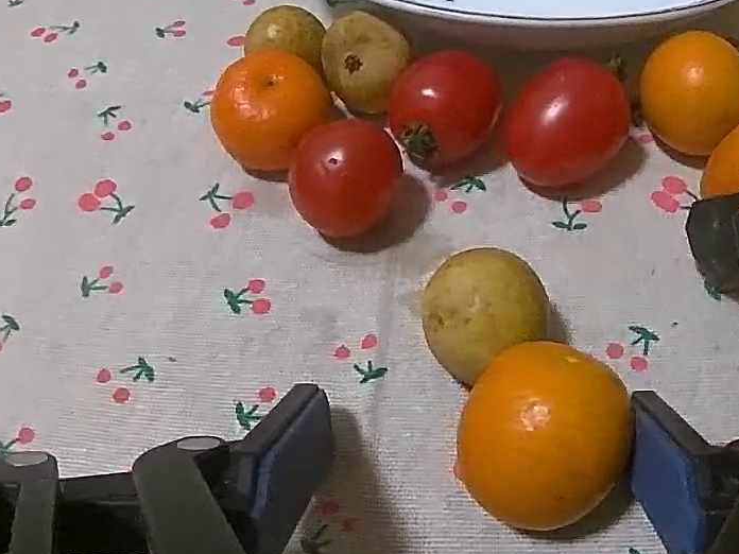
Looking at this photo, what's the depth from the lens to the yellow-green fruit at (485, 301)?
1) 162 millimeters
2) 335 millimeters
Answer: 1
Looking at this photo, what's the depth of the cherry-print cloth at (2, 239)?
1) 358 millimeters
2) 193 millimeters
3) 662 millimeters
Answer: 2
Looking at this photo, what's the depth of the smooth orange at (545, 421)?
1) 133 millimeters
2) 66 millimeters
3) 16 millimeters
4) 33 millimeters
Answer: 1
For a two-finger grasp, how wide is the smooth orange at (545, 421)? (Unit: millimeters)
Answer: 31 millimeters
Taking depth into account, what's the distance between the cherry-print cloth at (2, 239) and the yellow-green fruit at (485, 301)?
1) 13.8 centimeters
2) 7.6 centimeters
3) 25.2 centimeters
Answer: 1
